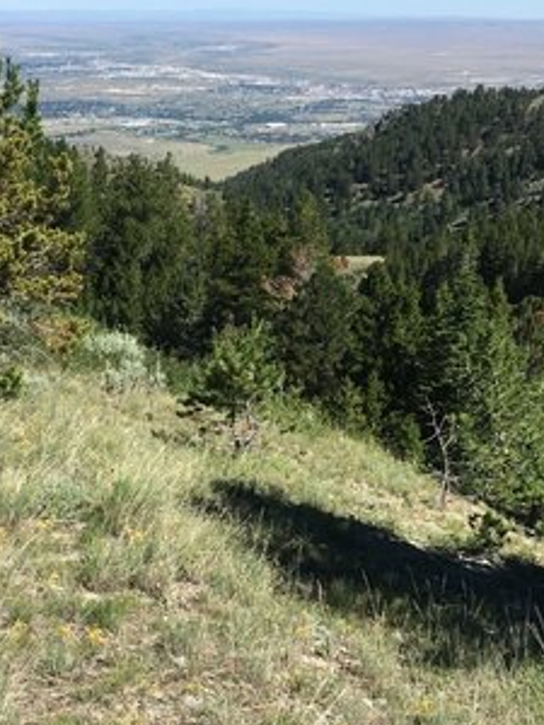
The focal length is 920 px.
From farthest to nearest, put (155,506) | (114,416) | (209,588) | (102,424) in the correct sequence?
(114,416), (102,424), (155,506), (209,588)

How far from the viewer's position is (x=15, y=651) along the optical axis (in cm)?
508

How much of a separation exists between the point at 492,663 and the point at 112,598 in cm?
283

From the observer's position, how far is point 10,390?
38.8 feet

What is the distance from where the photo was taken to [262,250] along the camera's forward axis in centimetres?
5260

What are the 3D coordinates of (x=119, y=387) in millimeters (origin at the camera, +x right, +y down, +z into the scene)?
(-3392, 569, 20166)

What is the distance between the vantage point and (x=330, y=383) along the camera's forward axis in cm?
5017

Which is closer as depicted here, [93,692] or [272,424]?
[93,692]

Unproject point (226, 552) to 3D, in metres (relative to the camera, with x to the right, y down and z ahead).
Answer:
(-0.39, 1.59, 7.60)

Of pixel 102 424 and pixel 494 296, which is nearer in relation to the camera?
pixel 102 424

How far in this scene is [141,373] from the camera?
72.7 ft

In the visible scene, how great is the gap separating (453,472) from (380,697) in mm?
23362

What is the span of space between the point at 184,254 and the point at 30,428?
49727 millimetres

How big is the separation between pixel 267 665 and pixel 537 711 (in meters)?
1.85

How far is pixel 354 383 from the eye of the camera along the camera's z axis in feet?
168

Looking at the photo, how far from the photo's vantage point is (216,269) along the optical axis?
53.8 m

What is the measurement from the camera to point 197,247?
61903mm

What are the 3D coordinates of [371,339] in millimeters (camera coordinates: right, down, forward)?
(5654, -1286, 53227)

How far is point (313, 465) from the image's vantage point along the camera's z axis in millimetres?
18809

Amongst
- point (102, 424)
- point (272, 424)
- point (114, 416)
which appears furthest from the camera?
point (272, 424)

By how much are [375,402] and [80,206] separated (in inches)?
822

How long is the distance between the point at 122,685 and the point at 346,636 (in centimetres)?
216
